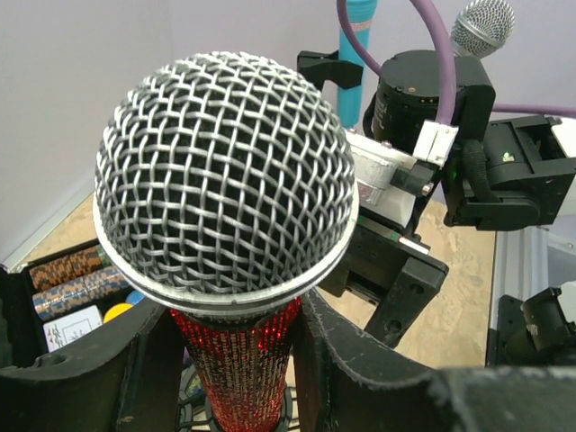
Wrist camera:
(1) Ranking the point at x=168, y=332 and the point at x=477, y=266 by distance from the camera, which comes out farther?
Solution: point at x=477, y=266
(2) The point at x=319, y=394 nearer to the lens than the point at x=23, y=328?
Solution: yes
(3) distance from camera to the point at x=405, y=116 (millimeters)? No need to be exact. Just the number.
Solution: 246
(4) what is distance of the point at x=59, y=323 to the camera
Use millimeters. No need to be exact. Just the number.
Solution: 493
(5) The point at x=135, y=212 — depth (millimeters)? No need to be exact. Just the number.
Solution: 63
(6) Tell me the distance between the point at x=477, y=266 and the point at x=168, y=332. Use millimeters. No need to be exact. Just the number.
Solution: 705
